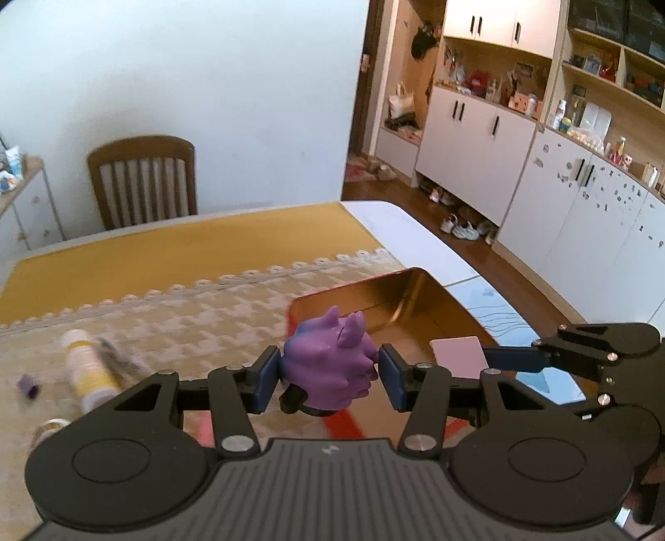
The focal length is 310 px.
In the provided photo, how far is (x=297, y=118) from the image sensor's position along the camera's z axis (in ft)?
3.640

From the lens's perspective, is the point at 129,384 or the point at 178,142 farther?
the point at 178,142

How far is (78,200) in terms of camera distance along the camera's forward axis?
2.853 ft

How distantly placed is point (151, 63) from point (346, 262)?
0.969 meters

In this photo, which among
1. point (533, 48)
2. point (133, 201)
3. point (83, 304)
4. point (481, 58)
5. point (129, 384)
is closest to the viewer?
point (129, 384)

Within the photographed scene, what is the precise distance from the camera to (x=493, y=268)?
6.009 feet

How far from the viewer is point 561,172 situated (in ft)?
4.512

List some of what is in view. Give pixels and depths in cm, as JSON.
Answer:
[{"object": "purple horned figurine", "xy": [328, 358], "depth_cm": 12.6}, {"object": "tin", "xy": [420, 279], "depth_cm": 37.2}]

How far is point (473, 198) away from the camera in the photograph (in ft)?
6.759

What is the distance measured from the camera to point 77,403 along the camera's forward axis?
0.225 metres

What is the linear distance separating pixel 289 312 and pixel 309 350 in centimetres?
16.7

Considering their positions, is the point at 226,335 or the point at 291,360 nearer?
the point at 291,360

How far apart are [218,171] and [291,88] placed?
42.7cm

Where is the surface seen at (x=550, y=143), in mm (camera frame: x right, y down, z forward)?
(1316, -796, 1380)

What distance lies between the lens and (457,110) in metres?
1.939

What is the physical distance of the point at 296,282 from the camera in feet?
1.357

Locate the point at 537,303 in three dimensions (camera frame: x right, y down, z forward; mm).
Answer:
(1284, 163, 1612)

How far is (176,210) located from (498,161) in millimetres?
1930
